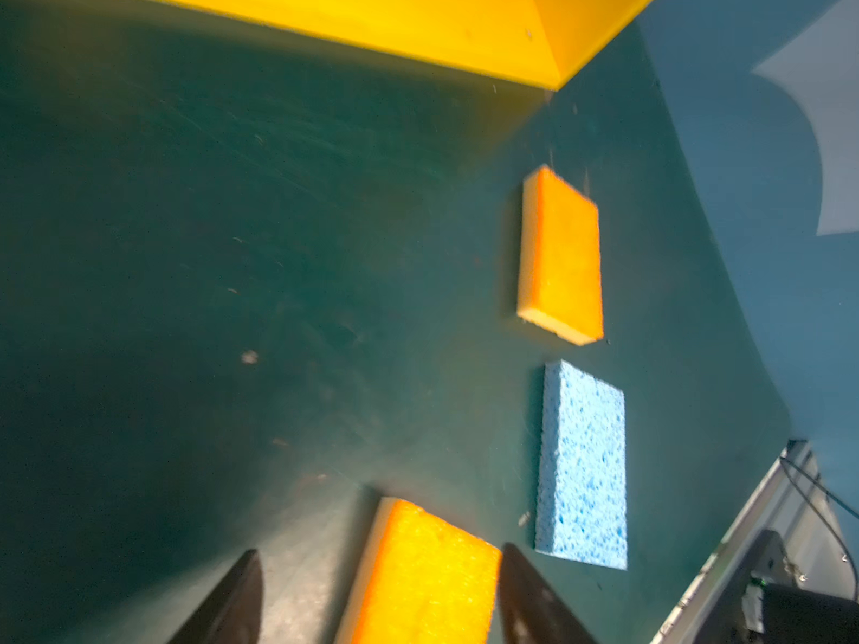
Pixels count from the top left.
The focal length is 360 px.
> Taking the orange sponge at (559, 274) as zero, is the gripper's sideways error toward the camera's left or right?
left
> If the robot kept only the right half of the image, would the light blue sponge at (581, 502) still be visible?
yes
